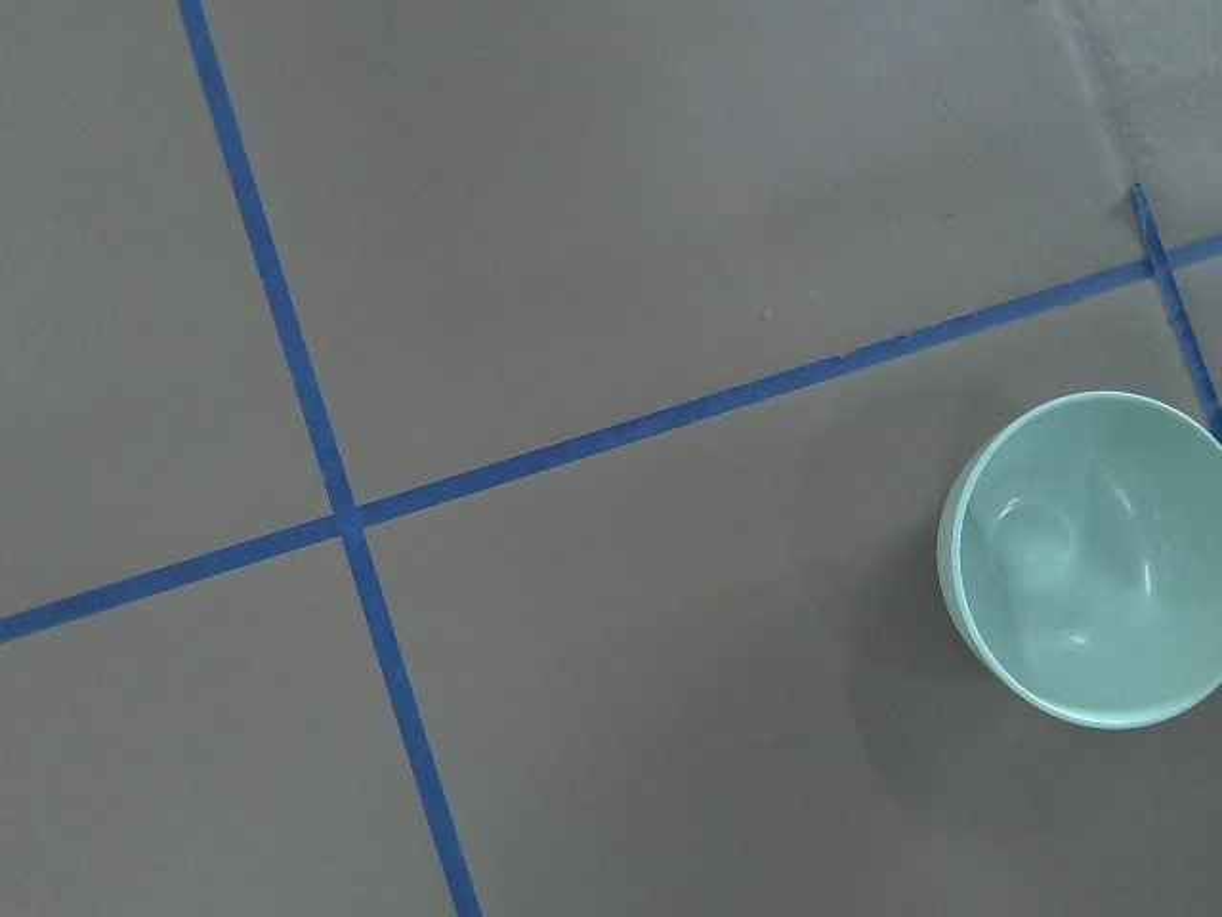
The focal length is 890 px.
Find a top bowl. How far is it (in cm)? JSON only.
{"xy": [1079, 535], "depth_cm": 40.6}
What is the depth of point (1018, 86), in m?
0.432
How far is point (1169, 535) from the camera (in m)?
0.393
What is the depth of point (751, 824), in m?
0.393
